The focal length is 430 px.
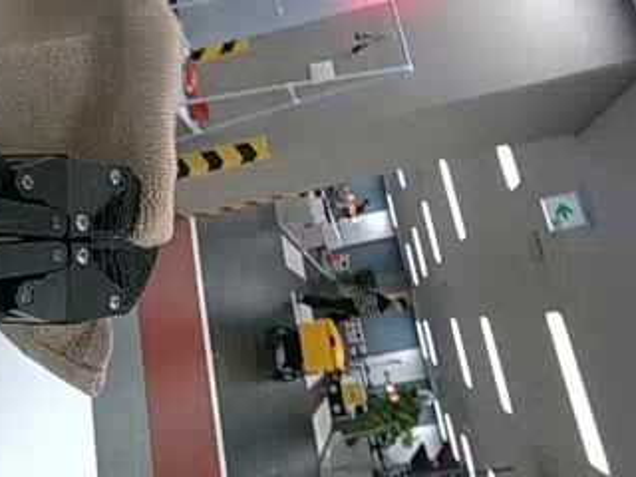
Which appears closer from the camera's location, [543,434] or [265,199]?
[265,199]

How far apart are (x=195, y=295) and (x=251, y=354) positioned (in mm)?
1276

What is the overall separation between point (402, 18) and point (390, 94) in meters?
0.446

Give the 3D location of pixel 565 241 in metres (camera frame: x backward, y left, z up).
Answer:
(-3.341, -1.884, -0.023)

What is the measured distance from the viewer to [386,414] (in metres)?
8.570

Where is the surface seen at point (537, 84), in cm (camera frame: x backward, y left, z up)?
(-212.3, -106.7, 75.0)

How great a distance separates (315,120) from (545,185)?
7.229 feet

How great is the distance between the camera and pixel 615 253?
2.726 metres

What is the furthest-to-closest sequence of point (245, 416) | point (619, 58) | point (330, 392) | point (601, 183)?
1. point (330, 392)
2. point (245, 416)
3. point (601, 183)
4. point (619, 58)

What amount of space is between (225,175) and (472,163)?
3.784 meters

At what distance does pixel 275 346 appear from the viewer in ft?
16.412

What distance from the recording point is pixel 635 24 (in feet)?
6.884

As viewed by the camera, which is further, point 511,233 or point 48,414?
point 511,233

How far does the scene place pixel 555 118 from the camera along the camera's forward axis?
2547 mm

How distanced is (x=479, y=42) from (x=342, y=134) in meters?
0.822

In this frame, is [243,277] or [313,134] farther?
[243,277]

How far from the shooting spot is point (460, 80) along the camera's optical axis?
2.162 meters

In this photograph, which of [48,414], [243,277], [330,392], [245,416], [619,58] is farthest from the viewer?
[330,392]

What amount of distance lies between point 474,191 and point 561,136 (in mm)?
2499

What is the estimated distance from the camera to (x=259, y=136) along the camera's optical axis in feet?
7.440

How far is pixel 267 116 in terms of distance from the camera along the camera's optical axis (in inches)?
89.38

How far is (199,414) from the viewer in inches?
105.35

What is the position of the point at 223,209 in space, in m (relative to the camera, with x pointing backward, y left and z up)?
(-3.073, 0.679, 0.206)
